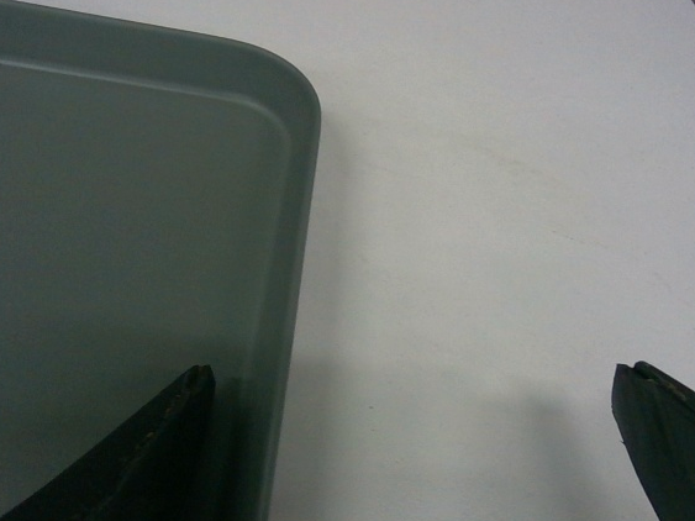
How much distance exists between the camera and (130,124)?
0.147 meters

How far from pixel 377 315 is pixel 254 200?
0.155 feet

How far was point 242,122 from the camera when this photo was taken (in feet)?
0.506

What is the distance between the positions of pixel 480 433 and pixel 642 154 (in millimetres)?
133

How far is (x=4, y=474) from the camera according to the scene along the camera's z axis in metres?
0.092

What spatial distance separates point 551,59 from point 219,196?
162 mm

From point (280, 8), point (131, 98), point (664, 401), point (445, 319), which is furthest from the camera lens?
point (280, 8)

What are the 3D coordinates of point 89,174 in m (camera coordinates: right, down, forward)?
(-0.069, -0.023, 0.135)

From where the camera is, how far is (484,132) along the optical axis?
175 mm

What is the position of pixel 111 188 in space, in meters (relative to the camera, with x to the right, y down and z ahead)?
(-0.063, -0.019, 0.133)

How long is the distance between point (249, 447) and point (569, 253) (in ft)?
0.343

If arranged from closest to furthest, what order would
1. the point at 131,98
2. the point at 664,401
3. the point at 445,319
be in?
the point at 664,401 < the point at 445,319 < the point at 131,98

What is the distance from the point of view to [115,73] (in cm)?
15.5

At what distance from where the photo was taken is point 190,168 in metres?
0.141

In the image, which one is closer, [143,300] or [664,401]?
[664,401]

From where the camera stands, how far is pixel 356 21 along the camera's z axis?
209 millimetres

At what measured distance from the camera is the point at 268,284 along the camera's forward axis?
0.401ft

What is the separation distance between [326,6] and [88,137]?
0.397 ft

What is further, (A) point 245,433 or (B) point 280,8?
(B) point 280,8

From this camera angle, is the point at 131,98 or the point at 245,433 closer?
the point at 245,433

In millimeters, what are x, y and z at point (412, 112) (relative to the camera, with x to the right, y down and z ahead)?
(23, -53, 176)

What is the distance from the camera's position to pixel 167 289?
0.388 ft
